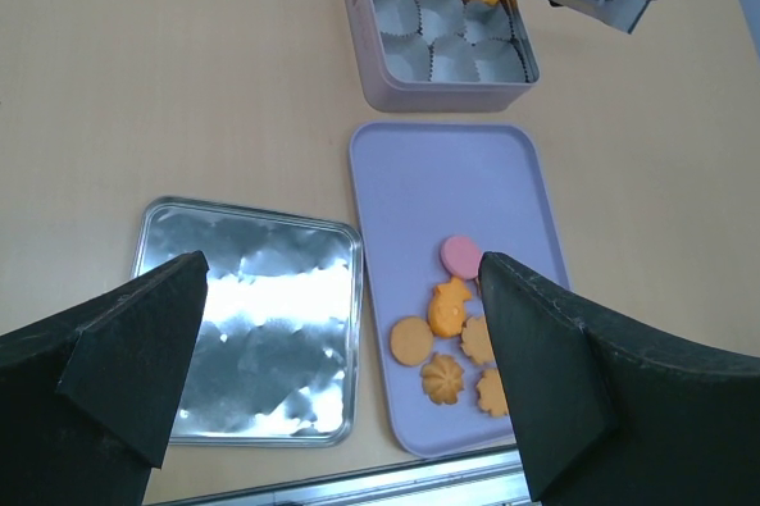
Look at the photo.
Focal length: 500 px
Question: OK, so which way does the pink round need to be slid to line up with the gripper, left or right in this view? Answer in JSON.
Answer: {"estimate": "left"}

Question: Would moving right or moving left take the gripper toward the lilac tray seen at <431, 182>? Answer in JSON.
Answer: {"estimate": "right"}

Question: Does a forward translation of 10 cm carry the gripper's fingertips past the point level with the lilac tray seen at <431, 182>? Answer in JSON.
Answer: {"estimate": false}

